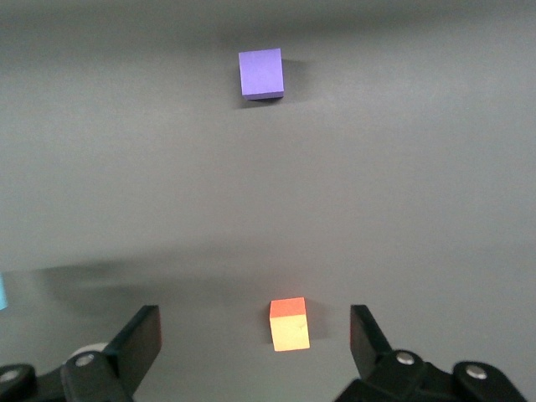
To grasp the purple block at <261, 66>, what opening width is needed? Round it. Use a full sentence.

The breadth of the purple block at <261, 66> is about 6 cm.

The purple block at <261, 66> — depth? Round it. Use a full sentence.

From the lens, the purple block at <261, 66> is about 47 cm away.

